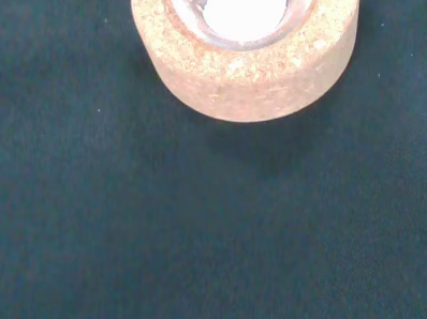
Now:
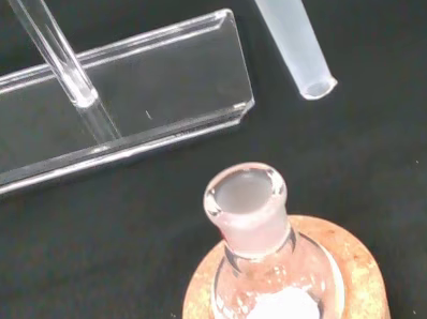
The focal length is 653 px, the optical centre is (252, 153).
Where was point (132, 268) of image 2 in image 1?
out of view
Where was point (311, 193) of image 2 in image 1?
out of view
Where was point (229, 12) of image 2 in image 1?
out of view
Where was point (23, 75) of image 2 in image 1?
out of view
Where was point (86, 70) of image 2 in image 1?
out of view
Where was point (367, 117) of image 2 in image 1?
out of view
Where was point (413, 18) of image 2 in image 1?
out of view
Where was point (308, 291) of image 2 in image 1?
out of view
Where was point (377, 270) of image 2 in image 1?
out of view
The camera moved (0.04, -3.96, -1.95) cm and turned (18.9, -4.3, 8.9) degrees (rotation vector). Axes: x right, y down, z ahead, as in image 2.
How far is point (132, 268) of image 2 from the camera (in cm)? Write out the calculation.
In image 1: out of view, so can't triangulate
Estimated depth: about 31.5 cm
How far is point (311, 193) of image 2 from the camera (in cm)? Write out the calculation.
In image 1: out of view, so can't triangulate
Estimated depth: about 32.0 cm
